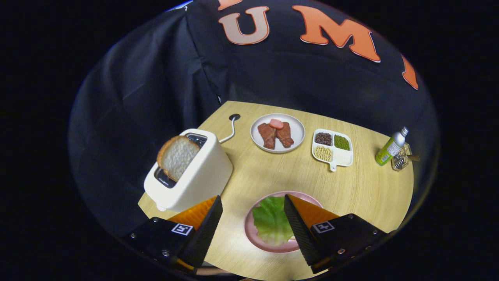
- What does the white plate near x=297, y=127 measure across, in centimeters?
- For the white plate near x=297, y=127, the width is 20.8 centimeters.
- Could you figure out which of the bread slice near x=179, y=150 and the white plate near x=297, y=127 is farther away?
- For the bread slice near x=179, y=150 versus the white plate near x=297, y=127, the deeper object is the white plate.
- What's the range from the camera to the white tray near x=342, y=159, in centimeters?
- Seen from the camera, the white tray near x=342, y=159 lies at a depth of 35.0 centimeters.
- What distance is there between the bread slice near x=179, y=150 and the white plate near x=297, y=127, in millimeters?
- In the real scene, the bread slice near x=179, y=150 and the white plate near x=297, y=127 are separated by 422 millimeters, point to point.
